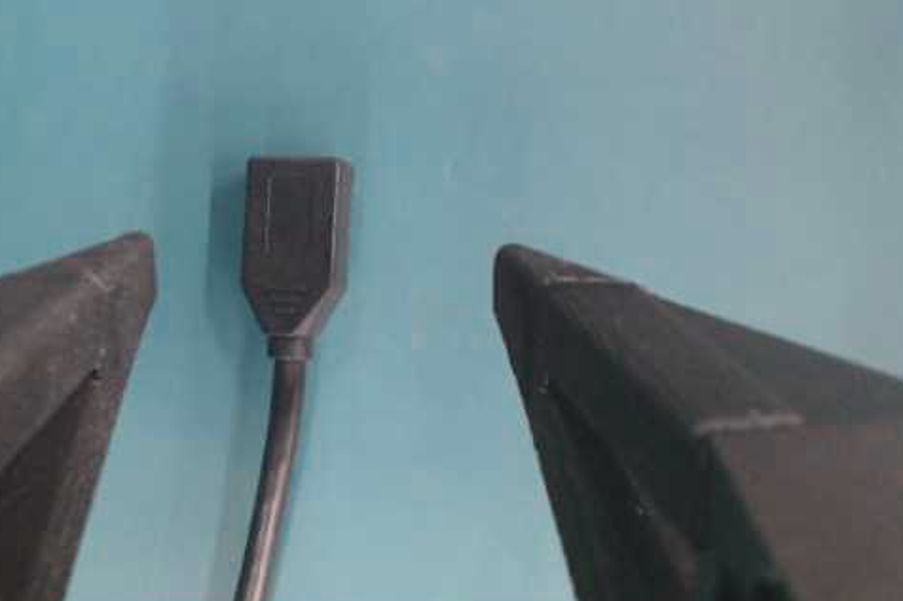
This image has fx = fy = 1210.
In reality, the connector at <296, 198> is 0.7 inches wide.
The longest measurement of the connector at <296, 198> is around 1.4 inches.
